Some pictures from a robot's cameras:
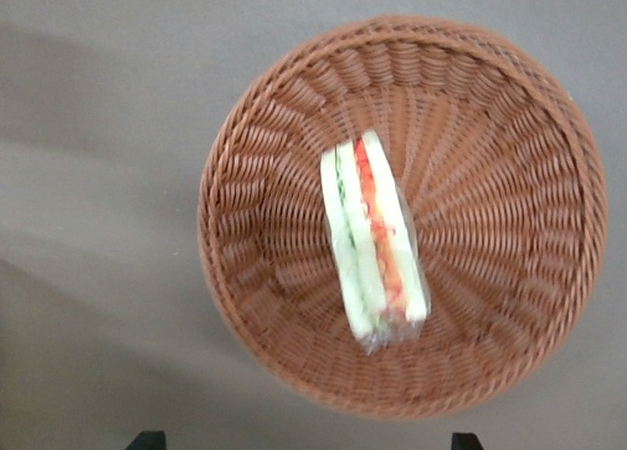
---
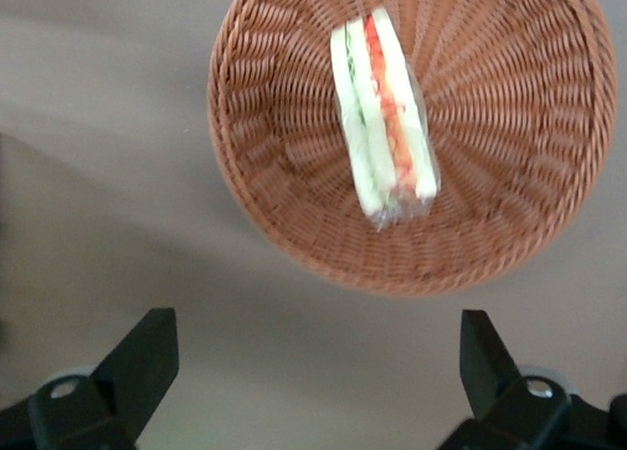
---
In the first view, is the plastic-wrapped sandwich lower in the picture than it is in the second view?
yes

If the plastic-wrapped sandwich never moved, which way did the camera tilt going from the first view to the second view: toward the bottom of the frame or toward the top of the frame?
toward the bottom of the frame

